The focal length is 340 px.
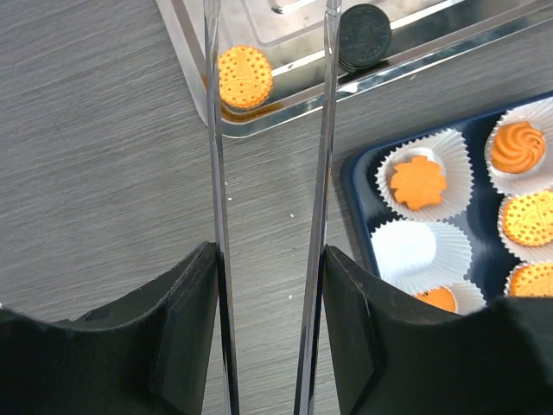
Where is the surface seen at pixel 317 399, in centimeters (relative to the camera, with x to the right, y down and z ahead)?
(3.7, 17.6, 31.1)

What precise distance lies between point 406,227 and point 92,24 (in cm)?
31.2

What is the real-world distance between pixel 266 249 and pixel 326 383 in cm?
13.6

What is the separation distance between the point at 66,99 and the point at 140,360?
31.0 centimetres

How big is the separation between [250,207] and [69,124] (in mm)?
177

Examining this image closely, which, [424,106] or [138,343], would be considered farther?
[424,106]

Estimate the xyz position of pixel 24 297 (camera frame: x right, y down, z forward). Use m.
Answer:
(-0.239, 0.084, 0.318)

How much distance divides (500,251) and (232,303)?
23.4cm

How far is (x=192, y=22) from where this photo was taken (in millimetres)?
282

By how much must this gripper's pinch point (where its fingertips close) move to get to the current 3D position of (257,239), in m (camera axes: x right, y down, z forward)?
(-0.014, 0.008, 0.149)

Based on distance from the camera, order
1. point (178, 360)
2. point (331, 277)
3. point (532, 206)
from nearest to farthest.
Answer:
point (178, 360), point (331, 277), point (532, 206)

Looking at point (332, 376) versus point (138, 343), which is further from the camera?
point (332, 376)

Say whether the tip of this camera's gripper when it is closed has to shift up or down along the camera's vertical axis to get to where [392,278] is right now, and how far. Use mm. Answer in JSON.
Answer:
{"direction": "down", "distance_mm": 39}

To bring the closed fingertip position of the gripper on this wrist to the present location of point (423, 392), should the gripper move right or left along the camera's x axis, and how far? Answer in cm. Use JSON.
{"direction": "right", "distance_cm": 2.8}

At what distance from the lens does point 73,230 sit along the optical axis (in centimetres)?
30.8

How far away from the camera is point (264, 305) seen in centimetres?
30.4

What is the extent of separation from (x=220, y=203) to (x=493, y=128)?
23.0 cm

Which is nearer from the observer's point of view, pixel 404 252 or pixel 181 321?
pixel 181 321

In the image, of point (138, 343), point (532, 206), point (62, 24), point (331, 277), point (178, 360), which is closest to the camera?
point (138, 343)

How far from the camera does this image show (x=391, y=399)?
0.068 meters

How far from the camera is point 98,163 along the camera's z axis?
0.984 ft

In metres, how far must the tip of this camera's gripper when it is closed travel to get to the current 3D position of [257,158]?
0.155

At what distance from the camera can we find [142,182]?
0.983 ft

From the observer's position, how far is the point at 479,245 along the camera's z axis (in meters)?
0.285

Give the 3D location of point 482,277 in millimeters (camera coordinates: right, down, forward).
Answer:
(176, 59, 288)

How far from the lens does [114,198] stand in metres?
0.303

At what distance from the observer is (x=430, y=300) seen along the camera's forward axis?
28.3 cm
